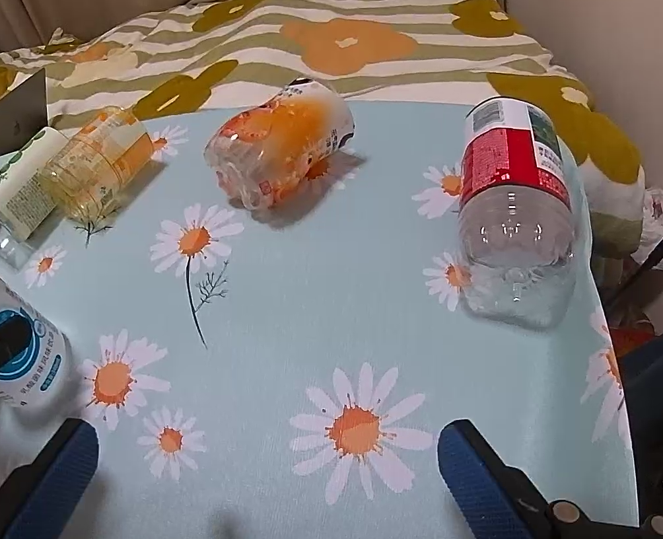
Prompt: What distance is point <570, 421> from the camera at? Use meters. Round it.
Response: That's 0.16 meters.

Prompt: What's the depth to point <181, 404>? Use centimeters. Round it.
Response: About 19 centimeters.

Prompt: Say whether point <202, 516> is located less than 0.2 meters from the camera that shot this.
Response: yep

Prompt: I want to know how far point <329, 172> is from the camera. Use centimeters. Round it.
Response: Roughly 28 centimeters.

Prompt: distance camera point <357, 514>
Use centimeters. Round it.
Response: I'd say 15 centimeters.

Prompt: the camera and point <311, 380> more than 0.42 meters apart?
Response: nope

